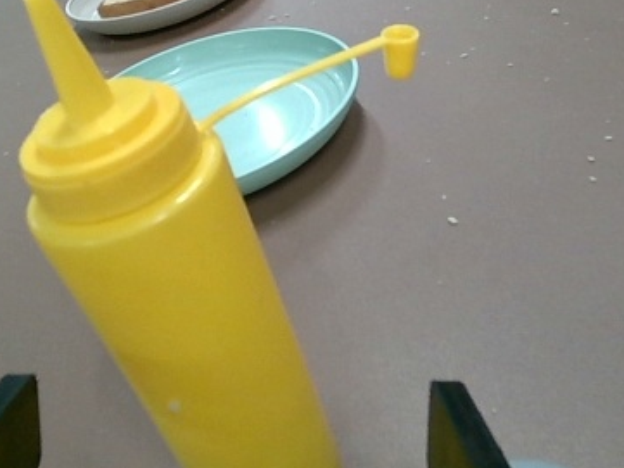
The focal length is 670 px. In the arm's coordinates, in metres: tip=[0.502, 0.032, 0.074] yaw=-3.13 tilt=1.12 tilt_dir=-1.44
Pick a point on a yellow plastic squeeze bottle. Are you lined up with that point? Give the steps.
Yellow plastic squeeze bottle: pixel (135, 213)
Spot straight below the gripper: (240, 394)
Offset right in the image: about -0.005 m
Offset up in the image: about 0.004 m
Image right, in the arm's axes = (cos(yaw), sin(yaw)) = (cos(-3.13), sin(-3.13)) = (-1.000, -0.012)
Image up, in the arm's axes = (-sin(yaw), cos(yaw)) = (0.012, -1.000)
Move = offset right * image right + offset up * image up = -0.005 * (-1.000, -0.012) + 0.004 * (0.012, -1.000) = (0.005, -0.004) m
New position = tip + move = (0.502, 0.032) + (0.005, -0.004) = (0.507, 0.028) m
Distance to move = sqrt(0.005^2 + (-0.004)^2) = 0.006 m
Lined up (within 0.02 m)? 0.006 < 0.02, so yes
